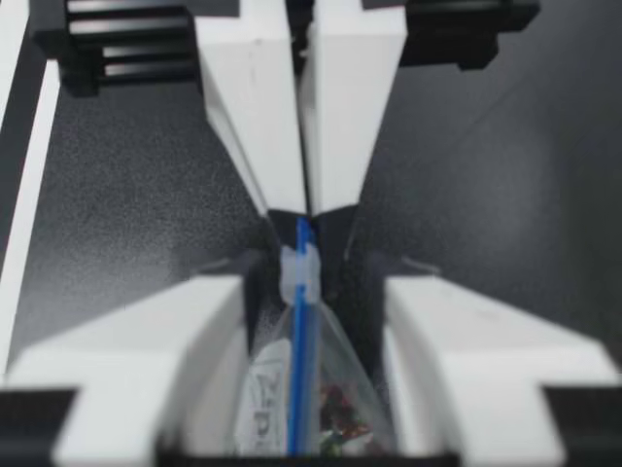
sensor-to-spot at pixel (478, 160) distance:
34 centimeters
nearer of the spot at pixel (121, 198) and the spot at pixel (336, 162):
the spot at pixel (336, 162)
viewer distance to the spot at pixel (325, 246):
14 centimeters
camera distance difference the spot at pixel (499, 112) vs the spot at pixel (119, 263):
5 centimeters
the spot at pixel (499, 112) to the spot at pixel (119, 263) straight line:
23 centimeters
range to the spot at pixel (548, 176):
34 centimeters
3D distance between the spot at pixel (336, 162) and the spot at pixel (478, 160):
22 centimeters
